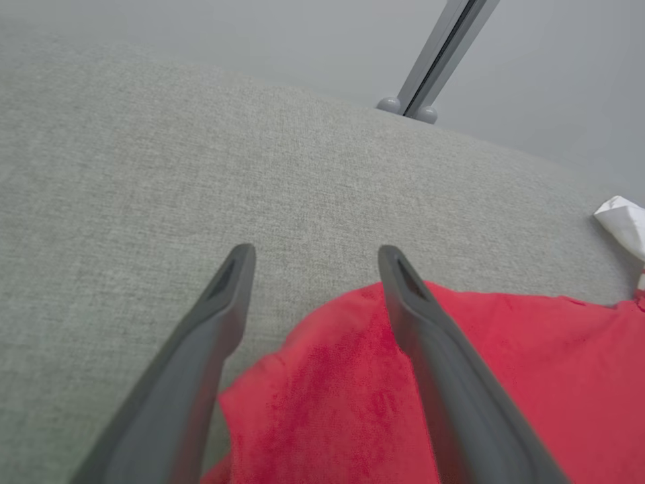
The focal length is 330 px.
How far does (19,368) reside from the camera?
3.93 inches

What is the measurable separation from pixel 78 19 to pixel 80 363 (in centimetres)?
55.3

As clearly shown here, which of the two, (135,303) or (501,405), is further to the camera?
(135,303)

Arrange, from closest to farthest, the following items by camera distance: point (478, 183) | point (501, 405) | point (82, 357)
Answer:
1. point (501, 405)
2. point (82, 357)
3. point (478, 183)

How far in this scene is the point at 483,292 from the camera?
16.9 centimetres

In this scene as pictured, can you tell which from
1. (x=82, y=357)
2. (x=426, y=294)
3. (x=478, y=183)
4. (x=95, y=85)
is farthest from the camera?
(x=478, y=183)

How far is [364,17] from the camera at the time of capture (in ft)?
1.478

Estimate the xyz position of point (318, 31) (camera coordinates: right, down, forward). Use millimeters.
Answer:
(-5, -305, 464)

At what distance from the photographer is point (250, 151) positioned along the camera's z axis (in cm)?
19.1

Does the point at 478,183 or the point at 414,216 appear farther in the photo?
the point at 478,183

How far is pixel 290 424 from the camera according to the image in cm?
11.3

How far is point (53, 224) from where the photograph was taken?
5.12 inches

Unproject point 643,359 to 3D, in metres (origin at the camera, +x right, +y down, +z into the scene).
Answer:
(0.174, 0.064, 0.169)

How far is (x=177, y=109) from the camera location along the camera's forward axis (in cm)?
19.6

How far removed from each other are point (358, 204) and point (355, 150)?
5.3cm

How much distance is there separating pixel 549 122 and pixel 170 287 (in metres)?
0.713

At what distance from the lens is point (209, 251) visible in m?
0.143

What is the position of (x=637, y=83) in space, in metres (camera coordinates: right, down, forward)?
(0.541, -0.272, 0.524)

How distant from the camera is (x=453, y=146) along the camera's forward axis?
275 mm

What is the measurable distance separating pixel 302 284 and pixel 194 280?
4.4cm

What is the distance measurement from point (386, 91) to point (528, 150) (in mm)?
331

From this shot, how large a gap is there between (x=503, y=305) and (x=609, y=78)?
61.4 cm

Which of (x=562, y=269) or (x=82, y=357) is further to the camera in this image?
(x=562, y=269)
